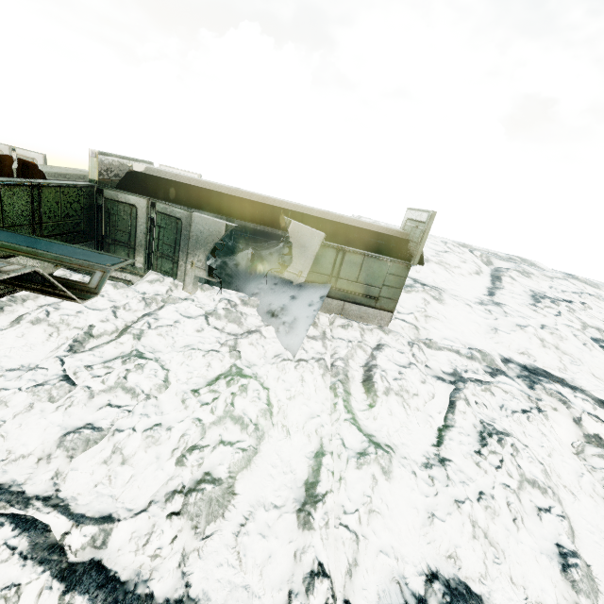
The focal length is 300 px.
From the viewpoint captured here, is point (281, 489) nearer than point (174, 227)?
Yes

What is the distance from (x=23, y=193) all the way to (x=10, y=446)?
6080mm

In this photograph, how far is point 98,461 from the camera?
5.00 m

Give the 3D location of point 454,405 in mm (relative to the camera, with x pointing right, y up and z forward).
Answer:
(4093, -2775, 8109)

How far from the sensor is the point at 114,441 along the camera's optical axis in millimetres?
5277

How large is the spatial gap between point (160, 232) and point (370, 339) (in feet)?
26.0

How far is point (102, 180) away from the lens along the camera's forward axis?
10195 millimetres

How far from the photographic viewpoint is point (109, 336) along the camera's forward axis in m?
7.55

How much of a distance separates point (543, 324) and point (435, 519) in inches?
517

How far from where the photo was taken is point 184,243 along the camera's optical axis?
991 cm

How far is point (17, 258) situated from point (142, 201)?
376cm

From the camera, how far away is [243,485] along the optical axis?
5.30 metres

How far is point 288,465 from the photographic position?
579cm

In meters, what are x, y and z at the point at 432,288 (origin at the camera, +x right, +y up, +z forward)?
(6.54, 0.68, 15.11)

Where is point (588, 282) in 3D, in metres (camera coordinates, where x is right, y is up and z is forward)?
(23.04, 1.56, 24.30)

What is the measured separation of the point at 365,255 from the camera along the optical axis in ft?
33.6

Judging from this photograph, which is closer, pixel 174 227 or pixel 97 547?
pixel 97 547

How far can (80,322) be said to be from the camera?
7543mm

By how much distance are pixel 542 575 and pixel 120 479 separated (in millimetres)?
7202

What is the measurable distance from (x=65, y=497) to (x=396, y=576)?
5.17 m

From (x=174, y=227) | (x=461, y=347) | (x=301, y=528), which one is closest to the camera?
(x=301, y=528)

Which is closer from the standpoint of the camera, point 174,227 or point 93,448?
point 93,448

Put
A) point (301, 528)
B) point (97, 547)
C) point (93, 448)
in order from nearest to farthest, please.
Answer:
point (97, 547), point (301, 528), point (93, 448)
